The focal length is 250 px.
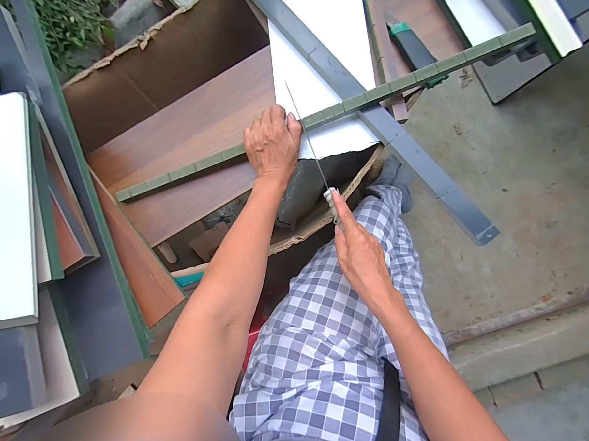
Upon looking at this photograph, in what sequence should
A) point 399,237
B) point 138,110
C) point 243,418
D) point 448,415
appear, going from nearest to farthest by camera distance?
point 448,415
point 243,418
point 138,110
point 399,237

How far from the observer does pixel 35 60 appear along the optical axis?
45.2 cm

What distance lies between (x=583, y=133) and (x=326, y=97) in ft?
4.146

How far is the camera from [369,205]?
48.1 cm

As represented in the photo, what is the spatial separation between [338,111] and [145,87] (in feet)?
1.413

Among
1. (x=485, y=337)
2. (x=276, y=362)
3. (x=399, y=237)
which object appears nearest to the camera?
(x=276, y=362)

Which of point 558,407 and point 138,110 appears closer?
point 138,110

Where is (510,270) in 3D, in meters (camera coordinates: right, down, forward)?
(0.797, 0.186, 0.921)

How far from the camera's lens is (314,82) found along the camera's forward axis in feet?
1.386

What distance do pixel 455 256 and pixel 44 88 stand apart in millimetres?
1210

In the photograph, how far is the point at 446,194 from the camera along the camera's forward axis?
1.219ft

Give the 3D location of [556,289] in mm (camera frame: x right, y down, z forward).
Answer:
(953, 249, 906)

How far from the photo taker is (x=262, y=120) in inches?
15.12

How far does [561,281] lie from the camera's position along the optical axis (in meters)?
0.912

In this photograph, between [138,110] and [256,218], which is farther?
[138,110]

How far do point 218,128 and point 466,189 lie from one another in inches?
38.95

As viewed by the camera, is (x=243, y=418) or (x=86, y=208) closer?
(x=243, y=418)

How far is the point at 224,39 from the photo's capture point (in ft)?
1.818

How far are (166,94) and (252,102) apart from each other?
0.265m

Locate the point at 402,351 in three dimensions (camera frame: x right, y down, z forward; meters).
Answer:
(0.130, 0.158, 0.300)

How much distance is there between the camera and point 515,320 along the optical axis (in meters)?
0.874

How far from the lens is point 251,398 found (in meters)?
0.327

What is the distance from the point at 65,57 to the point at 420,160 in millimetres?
1530
